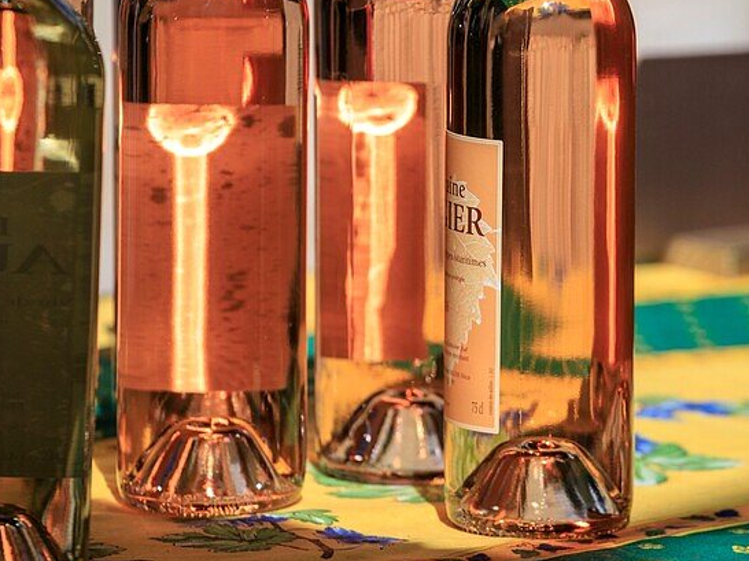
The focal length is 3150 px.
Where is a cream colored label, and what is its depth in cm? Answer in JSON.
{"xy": [473, 283], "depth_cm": 124.8}
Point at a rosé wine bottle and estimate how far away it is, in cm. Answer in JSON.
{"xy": [539, 207], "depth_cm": 124.1}
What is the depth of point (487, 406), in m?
1.247
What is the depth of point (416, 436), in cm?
134.7
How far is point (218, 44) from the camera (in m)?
1.252
